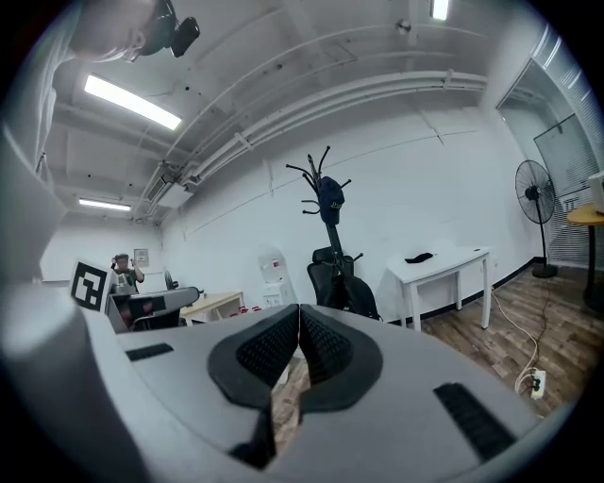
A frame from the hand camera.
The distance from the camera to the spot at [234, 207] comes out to 2.29 meters.
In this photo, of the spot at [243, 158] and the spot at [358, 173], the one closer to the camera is the spot at [358, 173].
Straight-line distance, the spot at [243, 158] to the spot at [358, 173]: 1.98 meters.
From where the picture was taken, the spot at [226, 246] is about 2.30 meters away.
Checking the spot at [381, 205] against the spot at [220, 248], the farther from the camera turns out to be the spot at [220, 248].
